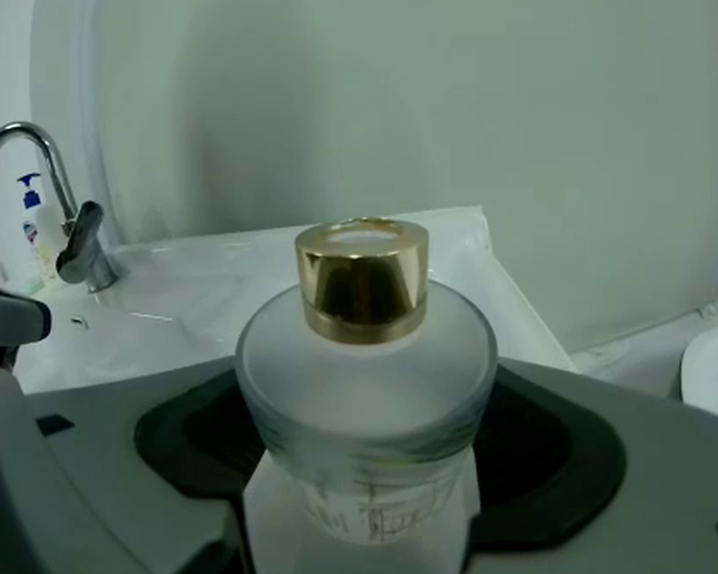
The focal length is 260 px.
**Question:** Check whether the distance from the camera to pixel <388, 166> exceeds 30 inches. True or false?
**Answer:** False.

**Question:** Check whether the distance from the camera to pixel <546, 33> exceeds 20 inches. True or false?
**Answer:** False.

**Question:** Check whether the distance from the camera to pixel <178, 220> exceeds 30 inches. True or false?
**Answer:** False.

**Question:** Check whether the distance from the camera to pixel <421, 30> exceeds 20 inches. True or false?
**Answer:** False.

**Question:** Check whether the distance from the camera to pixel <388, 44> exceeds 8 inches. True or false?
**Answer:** True.

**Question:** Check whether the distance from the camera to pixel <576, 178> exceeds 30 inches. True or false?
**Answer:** False.

